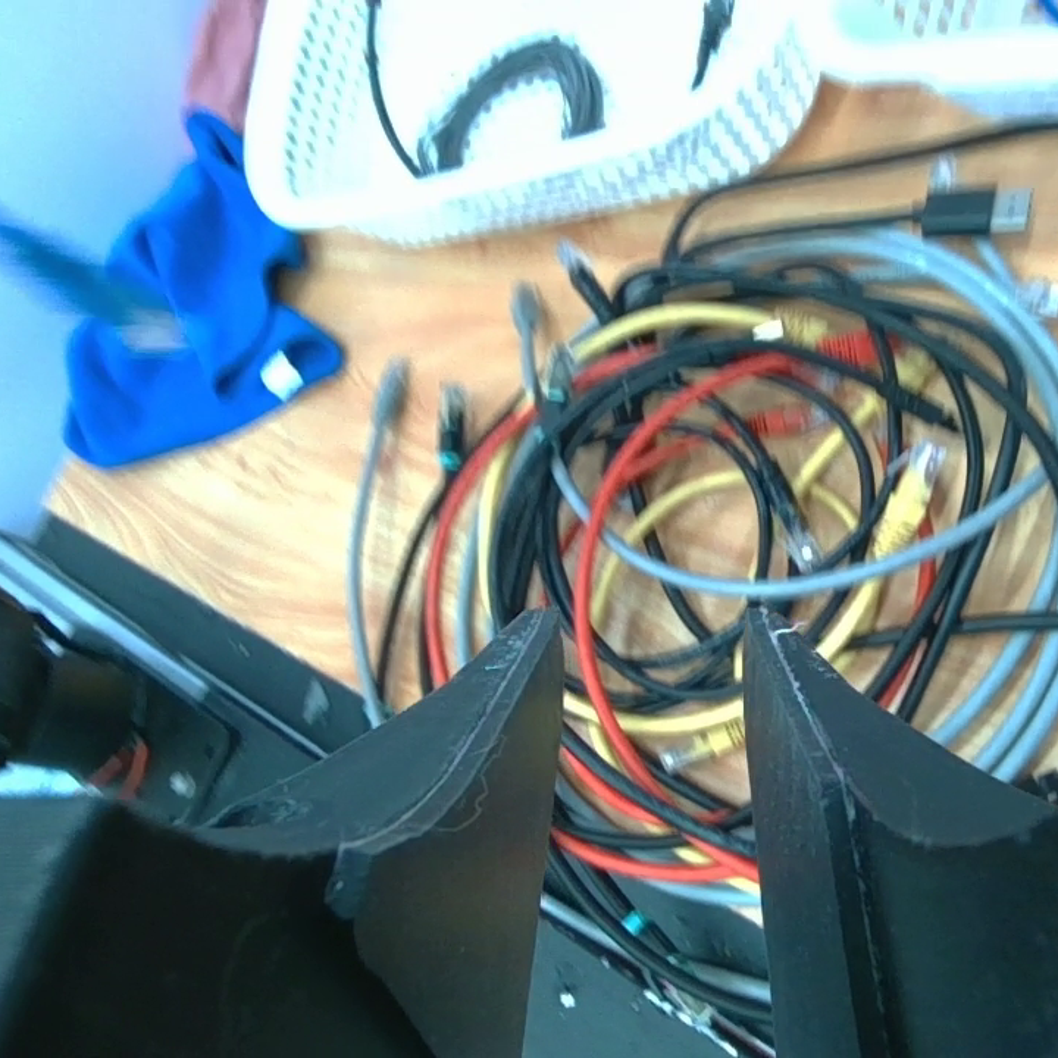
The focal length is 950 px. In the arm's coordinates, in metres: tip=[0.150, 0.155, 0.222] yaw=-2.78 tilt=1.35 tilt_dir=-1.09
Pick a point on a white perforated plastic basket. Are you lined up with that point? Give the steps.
White perforated plastic basket: at (685, 141)
Going straight down, the gripper lands at: (955, 813)
Gap right in the image ≈ -0.061 m
Gap up in the image ≈ 0.275 m
Image right, in the arm's axes = (cos(yaw), sin(yaw)) = (cos(-2.78), sin(-2.78)) = (-0.935, -0.354)
Image up, in the arm's axes = (-sin(yaw), cos(yaw)) = (0.354, -0.935)
Move = gap right × image right + gap up × image up = -0.061 × (-0.935, -0.354) + 0.275 × (0.354, -0.935) = (0.154, -0.236) m
New position = tip + move = (0.150, 0.155) + (0.154, -0.236) = (0.304, -0.081) m
Length of the move = √(0.154² + (-0.236)²) = 0.282 m
Lined up (within 0.02 m)? 0.282 ≥ 0.02, so no
